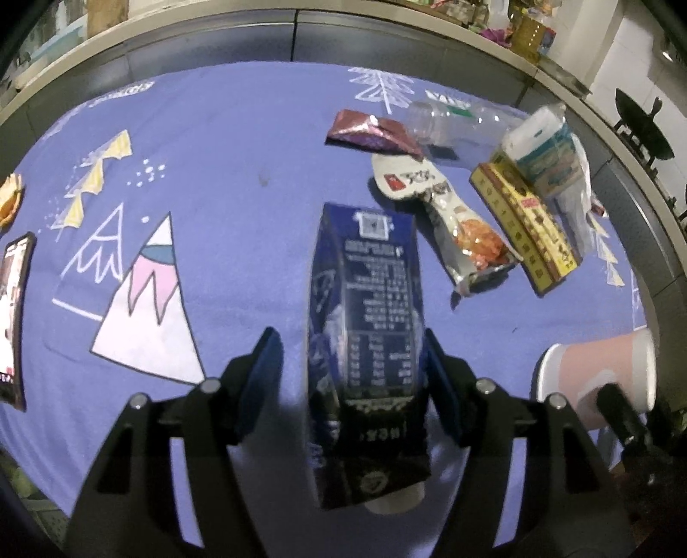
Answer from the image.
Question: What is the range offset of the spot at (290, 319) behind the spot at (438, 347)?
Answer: 1.5 inches.

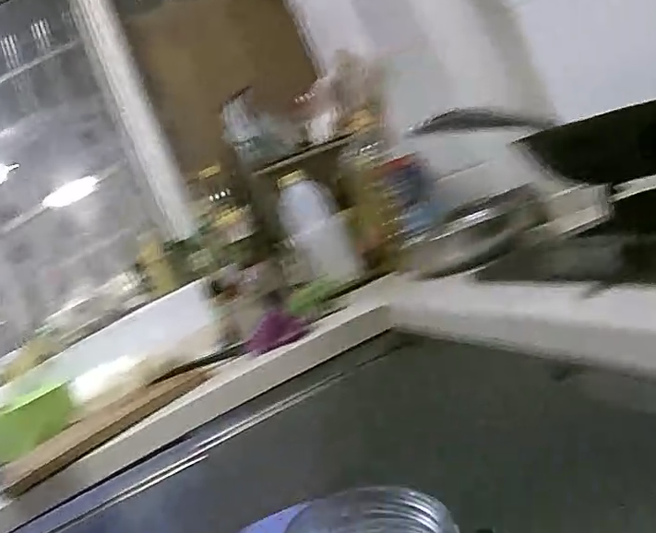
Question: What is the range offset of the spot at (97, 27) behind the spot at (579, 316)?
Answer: 37.8 inches.

